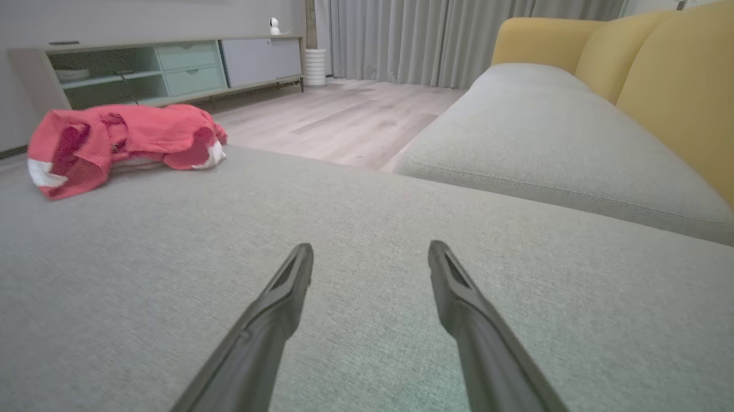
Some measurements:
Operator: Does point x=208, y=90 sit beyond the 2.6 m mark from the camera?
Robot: No.
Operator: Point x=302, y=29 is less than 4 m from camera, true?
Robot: Yes.
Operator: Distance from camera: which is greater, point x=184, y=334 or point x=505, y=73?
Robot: Point x=505, y=73.
